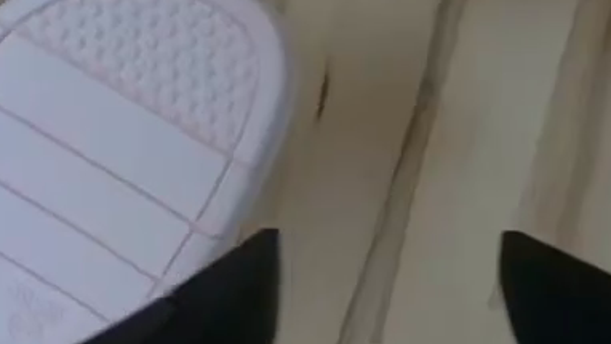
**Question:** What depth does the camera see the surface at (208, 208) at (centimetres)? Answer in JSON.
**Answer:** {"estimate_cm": 16.3}

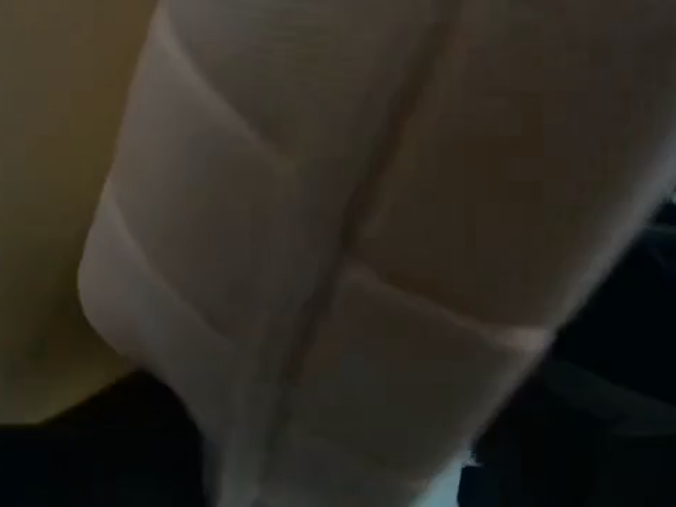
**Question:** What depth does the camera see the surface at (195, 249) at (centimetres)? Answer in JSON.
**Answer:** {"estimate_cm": 6.0}

